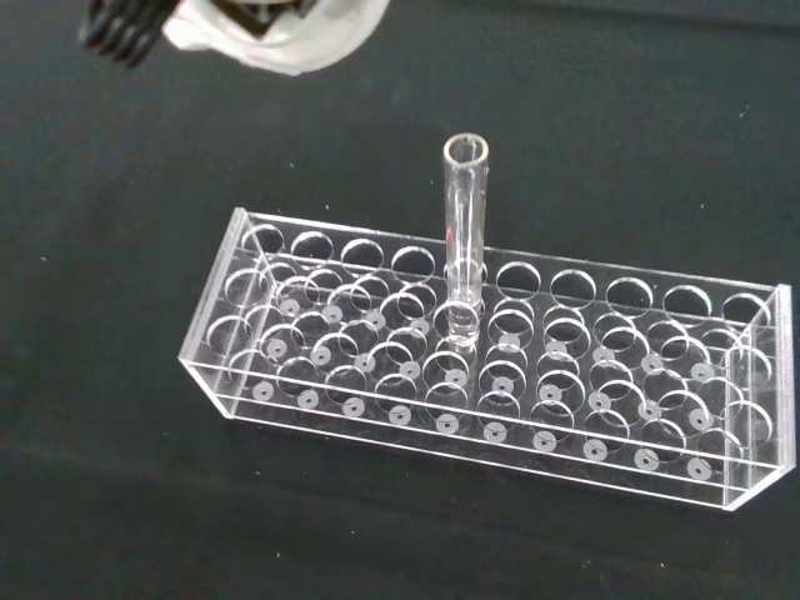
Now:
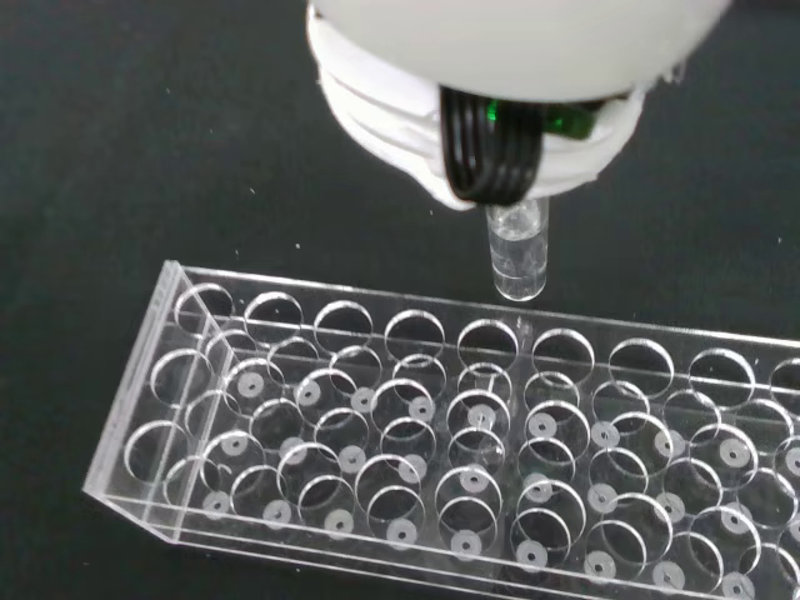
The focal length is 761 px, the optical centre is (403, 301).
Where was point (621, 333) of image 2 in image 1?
[561, 265]
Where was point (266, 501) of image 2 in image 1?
[300, 390]
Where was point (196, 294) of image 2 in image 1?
[255, 234]
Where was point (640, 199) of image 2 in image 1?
[597, 177]
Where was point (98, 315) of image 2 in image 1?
[173, 253]
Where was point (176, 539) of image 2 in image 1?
[233, 413]
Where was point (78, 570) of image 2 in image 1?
[160, 434]
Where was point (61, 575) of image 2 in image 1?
[148, 437]
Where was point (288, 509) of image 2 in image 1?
[316, 396]
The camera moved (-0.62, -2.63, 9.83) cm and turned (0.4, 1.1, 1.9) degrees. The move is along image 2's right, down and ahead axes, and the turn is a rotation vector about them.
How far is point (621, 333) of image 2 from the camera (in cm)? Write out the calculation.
Match in image 1: (561, 265)
Lens distortion: small
With the camera's turn undone = (561, 265) rotated by (-0.4, -1.1, -1.9) degrees = (545, 265)
Disparity in x = 545 - 621 = -76 px
Pixels from centre = 545 - 403 = 142 px
Depth = (focal length · move right - pixels from centre · move ahead) / disparity = (761 · (-0.62) - 142 · 9.83) / (-76) = (-471.82 - 1395.86) / (-76) = -1867.68 / (-76) = 24.6 cm
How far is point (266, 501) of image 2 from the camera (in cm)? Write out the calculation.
Match in image 1: (300, 390)
Lens distortion: small
With the camera's turn undone = (300, 390) rotated by (-0.4, -1.1, -1.9) degrees = (288, 399)
Disparity in y = 399 - 501 = -102 px
Pixels from centre = 399 - 301 = 98 px
Depth = (focal length · move down - pixels from centre · move ahead) / disparity = (761 · (-2.63) - 98 · 9.83) / (-102) = (-2001.43 - 963.34) / (-102) = -2964.77 / (-102) = 29.1 cm
